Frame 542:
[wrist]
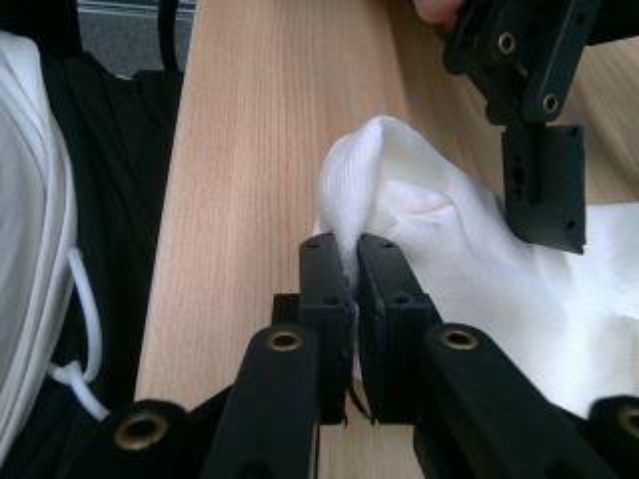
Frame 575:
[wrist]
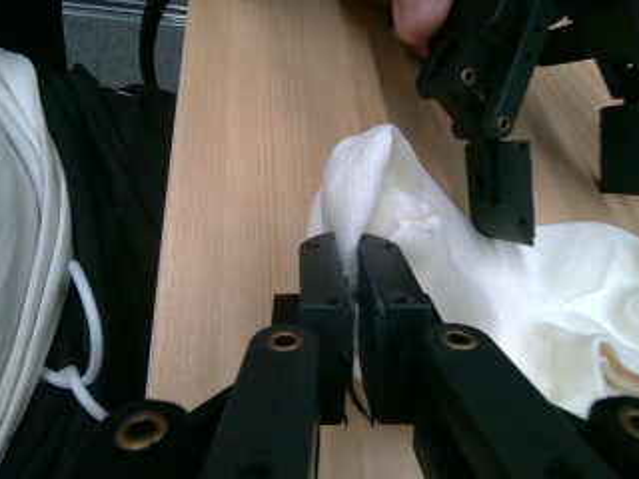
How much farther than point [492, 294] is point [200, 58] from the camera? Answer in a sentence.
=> It's 4.8 centimeters deeper.
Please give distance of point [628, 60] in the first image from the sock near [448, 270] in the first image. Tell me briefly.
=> Close to 19.3 centimeters.
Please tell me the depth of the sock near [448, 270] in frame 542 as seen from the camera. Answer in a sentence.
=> The depth is 10.9 centimeters.
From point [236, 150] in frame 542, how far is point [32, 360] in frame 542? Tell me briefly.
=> Just about 11.6 centimeters.
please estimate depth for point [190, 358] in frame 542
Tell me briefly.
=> 12.3 centimeters from the camera.
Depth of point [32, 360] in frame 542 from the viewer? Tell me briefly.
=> Around 16.9 centimeters.
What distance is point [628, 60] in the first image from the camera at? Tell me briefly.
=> Close to 22.1 centimeters.
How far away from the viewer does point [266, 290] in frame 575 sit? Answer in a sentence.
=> The camera is 15.5 centimeters from point [266, 290] in frame 575.
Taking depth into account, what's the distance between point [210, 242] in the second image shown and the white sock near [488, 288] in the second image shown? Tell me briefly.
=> approx 10.4 centimeters
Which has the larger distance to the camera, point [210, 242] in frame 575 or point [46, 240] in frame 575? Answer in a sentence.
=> Point [46, 240] in frame 575, it's more distant.
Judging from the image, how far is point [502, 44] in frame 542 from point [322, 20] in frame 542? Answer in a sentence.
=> That's roughly 10.3 centimeters.
